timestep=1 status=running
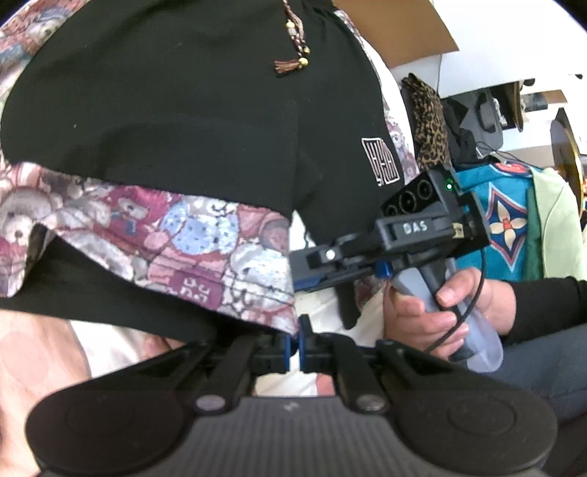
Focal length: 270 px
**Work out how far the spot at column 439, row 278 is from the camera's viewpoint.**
206mm.

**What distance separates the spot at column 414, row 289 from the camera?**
207mm.

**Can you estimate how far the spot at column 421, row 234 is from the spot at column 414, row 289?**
76mm.

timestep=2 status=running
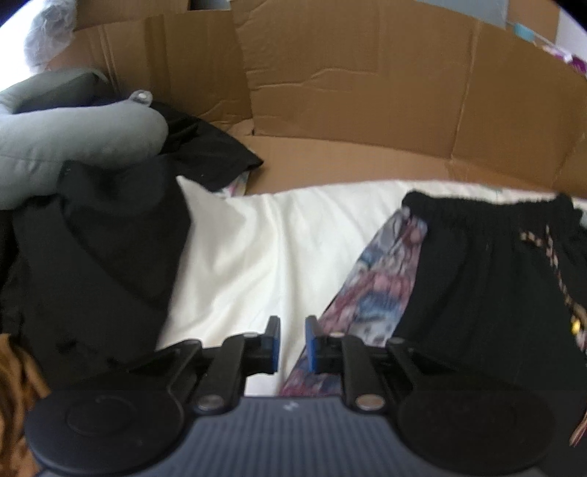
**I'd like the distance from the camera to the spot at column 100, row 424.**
41mm.

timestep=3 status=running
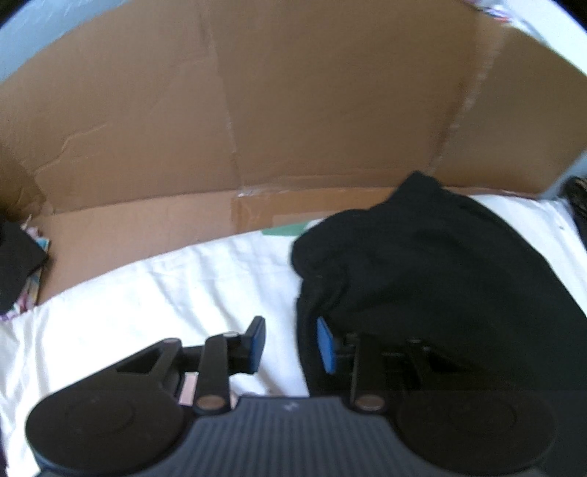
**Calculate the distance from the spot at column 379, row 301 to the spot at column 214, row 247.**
158mm.

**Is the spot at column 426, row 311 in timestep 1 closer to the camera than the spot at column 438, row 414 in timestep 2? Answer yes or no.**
No.

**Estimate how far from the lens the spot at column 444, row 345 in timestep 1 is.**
201mm.

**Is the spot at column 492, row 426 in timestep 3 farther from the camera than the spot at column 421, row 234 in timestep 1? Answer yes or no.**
No.

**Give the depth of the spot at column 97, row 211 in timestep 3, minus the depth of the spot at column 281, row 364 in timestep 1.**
236mm.

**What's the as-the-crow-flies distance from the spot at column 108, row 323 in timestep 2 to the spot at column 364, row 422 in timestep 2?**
135mm.

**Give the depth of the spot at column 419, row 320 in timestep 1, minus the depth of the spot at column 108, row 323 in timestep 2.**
88mm.

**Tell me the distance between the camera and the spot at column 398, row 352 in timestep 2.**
82mm.

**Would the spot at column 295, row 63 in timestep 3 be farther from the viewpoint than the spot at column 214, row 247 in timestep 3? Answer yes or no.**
No.

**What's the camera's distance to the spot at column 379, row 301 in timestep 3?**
184mm.

